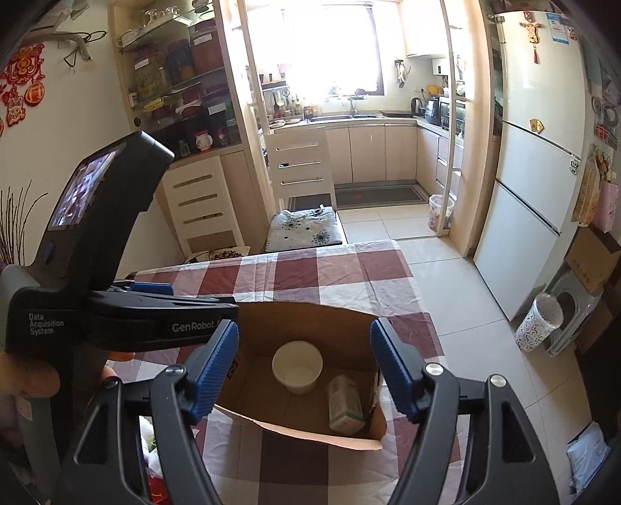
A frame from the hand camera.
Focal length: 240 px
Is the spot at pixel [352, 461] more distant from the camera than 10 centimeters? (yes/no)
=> Yes
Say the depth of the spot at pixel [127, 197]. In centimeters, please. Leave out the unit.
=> 8
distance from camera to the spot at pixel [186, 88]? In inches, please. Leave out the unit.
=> 37
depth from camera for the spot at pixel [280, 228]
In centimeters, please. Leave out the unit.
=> 130
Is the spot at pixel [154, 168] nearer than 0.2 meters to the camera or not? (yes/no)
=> Yes
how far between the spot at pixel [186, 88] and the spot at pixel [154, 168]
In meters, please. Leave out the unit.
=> 1.37
